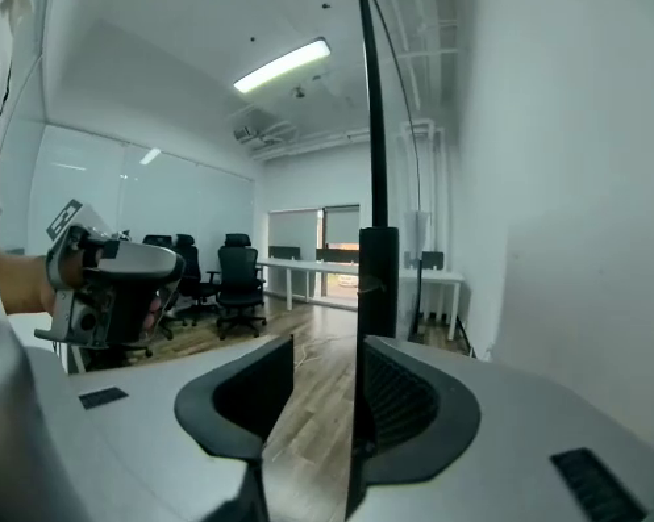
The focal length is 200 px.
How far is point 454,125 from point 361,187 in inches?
74.33

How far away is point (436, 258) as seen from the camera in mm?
2596

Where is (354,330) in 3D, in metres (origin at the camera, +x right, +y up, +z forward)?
(0.362, -0.936, 2.599)

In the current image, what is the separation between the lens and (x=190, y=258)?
266.2cm

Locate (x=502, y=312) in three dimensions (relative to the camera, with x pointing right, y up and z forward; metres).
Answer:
(1.202, -0.394, 1.099)

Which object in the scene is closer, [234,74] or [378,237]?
[378,237]

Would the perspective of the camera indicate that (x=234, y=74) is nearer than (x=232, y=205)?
Yes

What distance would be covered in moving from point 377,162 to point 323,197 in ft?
11.56

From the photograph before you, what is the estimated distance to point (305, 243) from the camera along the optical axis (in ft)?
12.69

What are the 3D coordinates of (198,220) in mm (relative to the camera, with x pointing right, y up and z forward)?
(-2216, 647, 3019)

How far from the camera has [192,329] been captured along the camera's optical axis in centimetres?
229.4

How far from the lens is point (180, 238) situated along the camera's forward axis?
2506 millimetres

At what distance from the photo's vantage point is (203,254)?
10.441 feet

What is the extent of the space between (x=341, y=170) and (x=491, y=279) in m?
2.91

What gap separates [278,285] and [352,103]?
12.503ft

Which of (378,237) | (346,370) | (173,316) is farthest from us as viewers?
(173,316)

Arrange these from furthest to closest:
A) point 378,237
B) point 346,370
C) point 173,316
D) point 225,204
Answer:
point 225,204 > point 173,316 > point 346,370 > point 378,237

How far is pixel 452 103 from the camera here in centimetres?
227.3

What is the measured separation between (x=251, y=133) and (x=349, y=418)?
14.557 ft

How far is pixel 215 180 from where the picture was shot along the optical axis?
3183 mm

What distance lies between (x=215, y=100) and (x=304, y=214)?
286.1 cm

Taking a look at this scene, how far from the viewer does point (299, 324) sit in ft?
9.26

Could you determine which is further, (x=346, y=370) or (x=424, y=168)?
(x=424, y=168)
